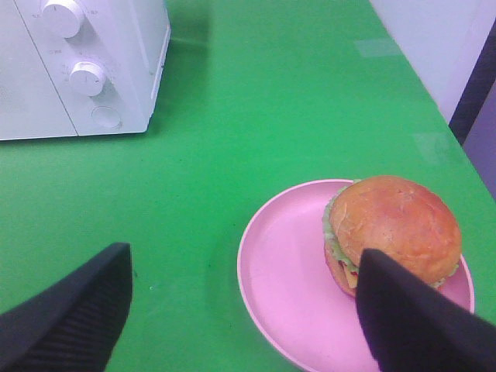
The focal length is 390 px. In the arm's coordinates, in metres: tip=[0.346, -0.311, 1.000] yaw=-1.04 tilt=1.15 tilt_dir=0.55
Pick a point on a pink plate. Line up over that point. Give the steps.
Pink plate: at (287, 287)
Spot straight below the gripper: below the picture
Offset right in the picture ≈ 0.034 m
Offset up in the picture ≈ 0.125 m
Picture right, in the arm's axes = (cos(yaw), sin(yaw)) = (cos(-1.04), sin(-1.04)) = (0.506, -0.862)
Picture up, in the arm's axes = (-sin(yaw), cos(yaw)) = (0.862, 0.506)
Move = offset right × picture right + offset up × picture up = 0.034 × (0.506, -0.862) + 0.125 × (0.862, 0.506) = (0.125, 0.034) m
New position = tip + move = (0.346, -0.311) + (0.125, 0.034) = (0.471, -0.277) m
Length of the move = √(0.125² + 0.034²) = 0.130 m
Lined up before the move (within 0.02 m)? 0.130 ≥ 0.02, so no
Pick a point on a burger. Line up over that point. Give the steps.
Burger: at (391, 233)
Spot straight below the gripper: below the picture
Offset right in the picture ≈ 0.112 m
Offset up in the picture ≈ 0.119 m
Picture right, in the arm's axes = (cos(yaw), sin(yaw)) = (cos(-1.04), sin(-1.04)) = (0.506, -0.862)
Picture up, in the arm's axes = (-sin(yaw), cos(yaw)) = (0.862, 0.506)
Move = offset right × picture right + offset up × picture up = 0.112 × (0.506, -0.862) + 0.119 × (0.862, 0.506) = (0.159, -0.036) m
New position = tip + move = (0.346, -0.311) + (0.159, -0.036) = (0.505, -0.347) m
Length of the move = √(0.159² + (-0.036)²) = 0.163 m
Lined up before the move (within 0.02 m)? 0.163 ≥ 0.02, so no
